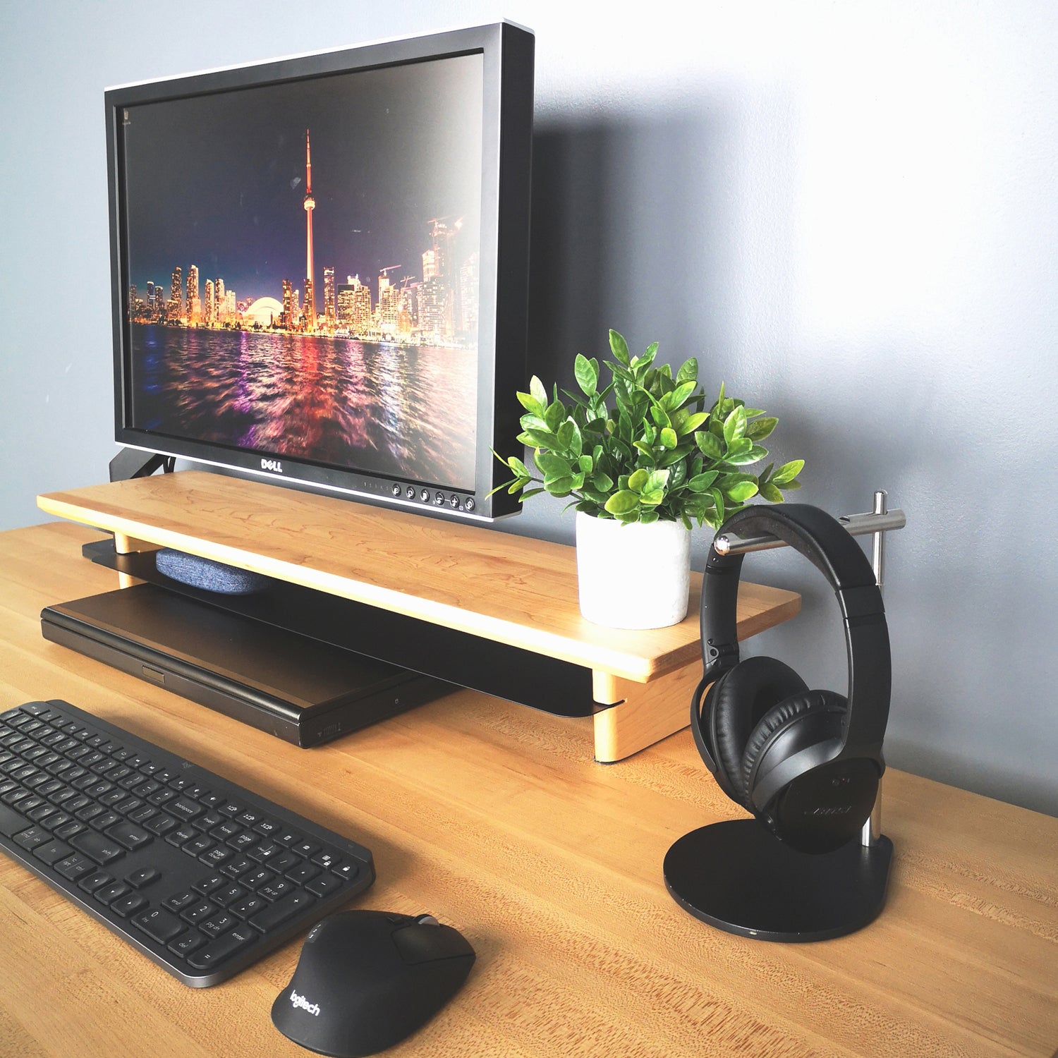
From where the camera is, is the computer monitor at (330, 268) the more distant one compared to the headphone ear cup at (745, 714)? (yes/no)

yes

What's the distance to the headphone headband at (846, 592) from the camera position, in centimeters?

75.1 centimeters

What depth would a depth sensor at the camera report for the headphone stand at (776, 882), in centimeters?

85.3 centimeters

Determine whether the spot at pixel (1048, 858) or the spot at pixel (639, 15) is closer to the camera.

the spot at pixel (1048, 858)

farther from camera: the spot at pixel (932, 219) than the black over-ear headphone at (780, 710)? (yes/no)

yes

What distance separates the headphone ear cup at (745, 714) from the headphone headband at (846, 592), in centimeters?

10.6 centimeters

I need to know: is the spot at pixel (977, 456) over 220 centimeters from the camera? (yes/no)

no

